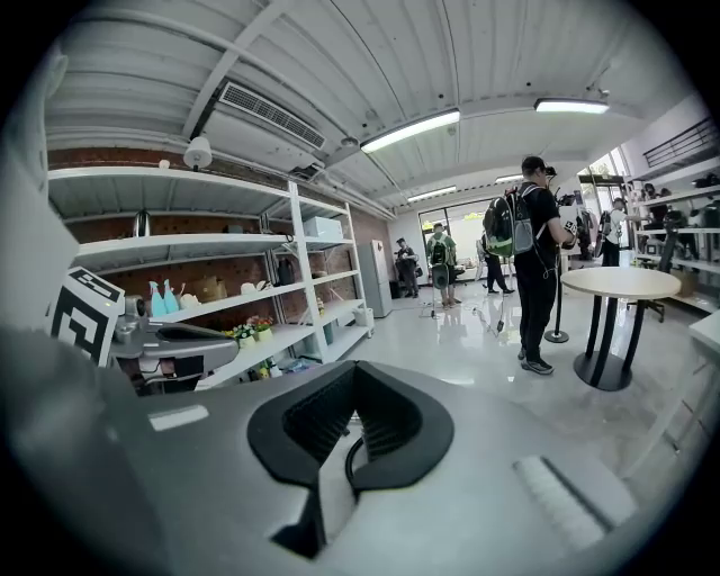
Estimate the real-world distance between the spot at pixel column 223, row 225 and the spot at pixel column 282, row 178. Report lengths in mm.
about 1091 mm

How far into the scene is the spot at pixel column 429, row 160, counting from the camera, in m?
about 2.630 m

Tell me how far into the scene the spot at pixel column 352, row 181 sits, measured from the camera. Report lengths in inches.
about 128.2 in

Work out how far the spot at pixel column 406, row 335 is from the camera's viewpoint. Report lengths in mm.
about 2217 mm

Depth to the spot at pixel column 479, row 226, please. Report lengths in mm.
about 4259 mm

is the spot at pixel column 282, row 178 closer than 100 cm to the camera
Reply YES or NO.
NO

